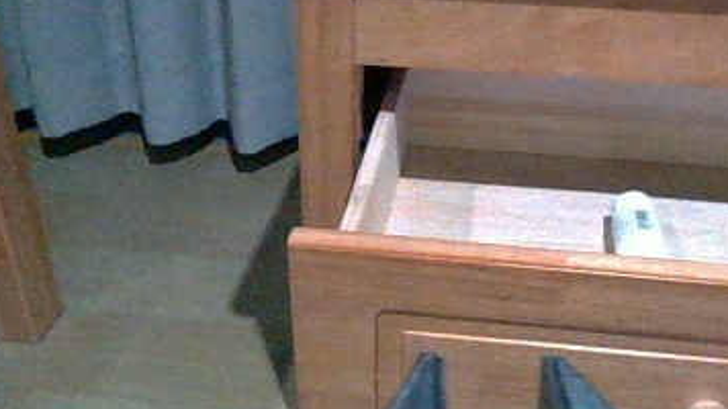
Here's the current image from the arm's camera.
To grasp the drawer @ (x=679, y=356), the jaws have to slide right.
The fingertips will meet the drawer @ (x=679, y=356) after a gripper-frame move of 10.4 cm to the right, 15.3 cm down and 18.8 cm forward.
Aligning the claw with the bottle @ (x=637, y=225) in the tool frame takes 12.6 cm to the right and 18.1 cm down.
